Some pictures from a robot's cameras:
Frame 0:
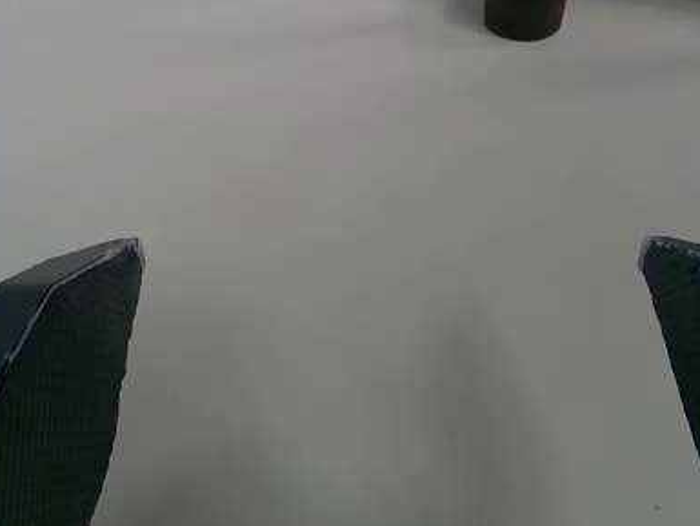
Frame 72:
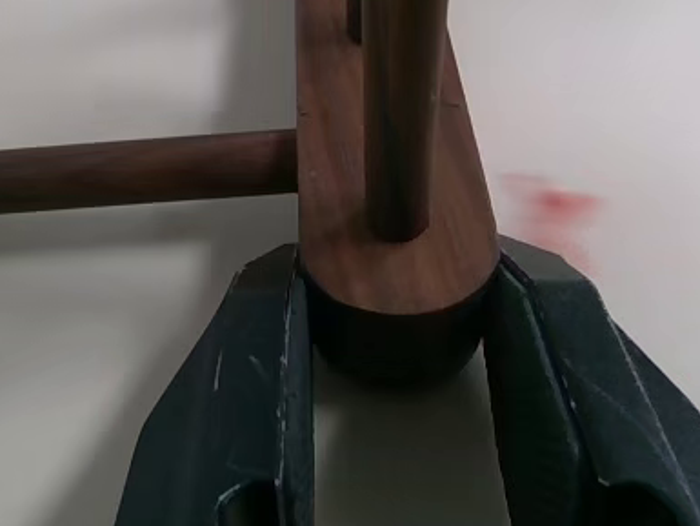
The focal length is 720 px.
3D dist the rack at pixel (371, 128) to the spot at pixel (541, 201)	1.9 inches
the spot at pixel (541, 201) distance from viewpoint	4.5 inches
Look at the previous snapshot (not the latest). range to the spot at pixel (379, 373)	5.5 inches
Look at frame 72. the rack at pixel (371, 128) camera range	3.0 inches
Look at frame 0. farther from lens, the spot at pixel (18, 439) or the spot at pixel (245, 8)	the spot at pixel (245, 8)
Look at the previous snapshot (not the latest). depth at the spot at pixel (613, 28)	8.1 inches
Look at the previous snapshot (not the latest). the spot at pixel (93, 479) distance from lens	3.3 inches
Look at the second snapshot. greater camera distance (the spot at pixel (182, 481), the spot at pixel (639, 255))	the spot at pixel (639, 255)
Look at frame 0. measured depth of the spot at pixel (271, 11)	8.6 inches
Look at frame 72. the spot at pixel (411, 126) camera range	2.9 inches
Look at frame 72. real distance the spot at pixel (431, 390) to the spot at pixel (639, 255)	1.5 inches
